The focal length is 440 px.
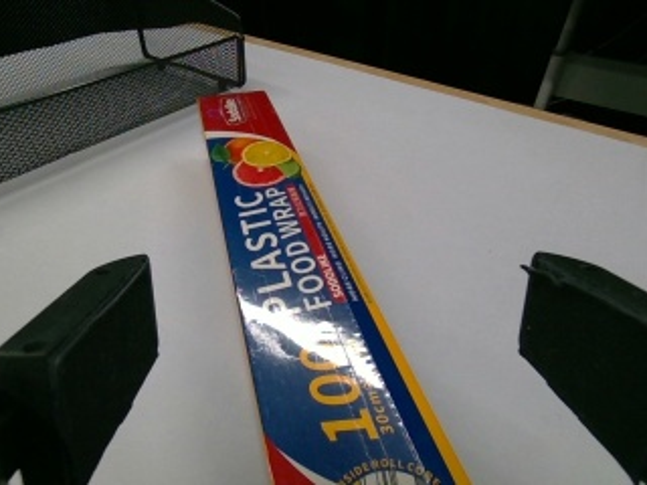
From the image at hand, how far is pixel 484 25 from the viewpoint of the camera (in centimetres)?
161.1

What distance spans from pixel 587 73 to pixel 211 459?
1.715 m

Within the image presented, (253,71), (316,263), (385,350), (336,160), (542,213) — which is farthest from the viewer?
(253,71)

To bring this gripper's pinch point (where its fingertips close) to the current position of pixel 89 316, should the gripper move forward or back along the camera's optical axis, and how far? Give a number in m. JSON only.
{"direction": "back", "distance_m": 0.046}

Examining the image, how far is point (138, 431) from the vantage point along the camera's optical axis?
184 mm

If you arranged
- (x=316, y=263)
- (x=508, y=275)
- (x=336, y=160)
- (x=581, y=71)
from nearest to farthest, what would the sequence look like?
(x=316, y=263) < (x=508, y=275) < (x=336, y=160) < (x=581, y=71)

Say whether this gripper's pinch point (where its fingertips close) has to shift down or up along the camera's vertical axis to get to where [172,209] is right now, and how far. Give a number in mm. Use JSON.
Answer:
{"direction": "up", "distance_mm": 30}

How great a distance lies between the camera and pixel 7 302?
0.760 feet

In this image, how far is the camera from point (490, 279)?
26.7cm

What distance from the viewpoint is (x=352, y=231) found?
29.4cm

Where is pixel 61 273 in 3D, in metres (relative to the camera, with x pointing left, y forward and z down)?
(0.155, 0.251, 0.019)

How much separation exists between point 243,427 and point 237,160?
139 millimetres

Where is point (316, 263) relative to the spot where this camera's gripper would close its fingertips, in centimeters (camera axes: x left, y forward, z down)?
(0.6, 7.1, 0.2)

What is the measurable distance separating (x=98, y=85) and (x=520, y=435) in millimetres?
360

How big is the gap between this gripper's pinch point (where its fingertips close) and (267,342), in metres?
0.053

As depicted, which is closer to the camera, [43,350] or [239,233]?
[43,350]

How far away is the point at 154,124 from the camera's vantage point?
1.317 ft

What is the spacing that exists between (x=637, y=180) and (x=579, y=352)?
0.353 m

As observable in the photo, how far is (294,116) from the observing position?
16.89 inches

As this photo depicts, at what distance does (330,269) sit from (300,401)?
0.060 metres

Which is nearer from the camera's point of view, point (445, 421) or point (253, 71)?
point (445, 421)

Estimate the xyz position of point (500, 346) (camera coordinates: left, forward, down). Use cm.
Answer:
(-9.0, 23.0, 5.3)

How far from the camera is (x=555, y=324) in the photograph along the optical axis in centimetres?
8.9

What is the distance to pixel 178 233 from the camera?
28.4cm

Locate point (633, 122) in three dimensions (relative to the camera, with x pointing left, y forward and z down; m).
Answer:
(-1.048, 1.539, -0.408)

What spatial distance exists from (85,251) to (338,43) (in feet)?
5.667

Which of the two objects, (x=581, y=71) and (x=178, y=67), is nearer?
(x=178, y=67)
